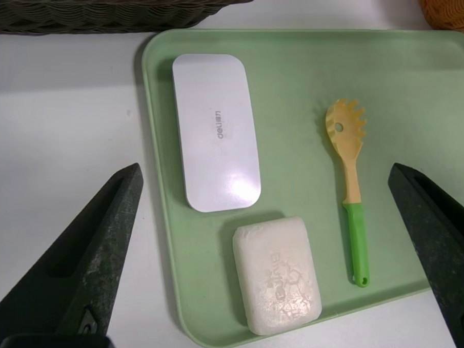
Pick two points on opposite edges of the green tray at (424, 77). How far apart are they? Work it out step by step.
True span ≈ 27.5 cm
Edges: (313, 30), (358, 309)
Span in pixels = √((358 - 313)² + (309 - 30)²) = 283 px
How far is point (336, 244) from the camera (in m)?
0.31
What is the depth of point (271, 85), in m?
0.32
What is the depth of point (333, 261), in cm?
30.4
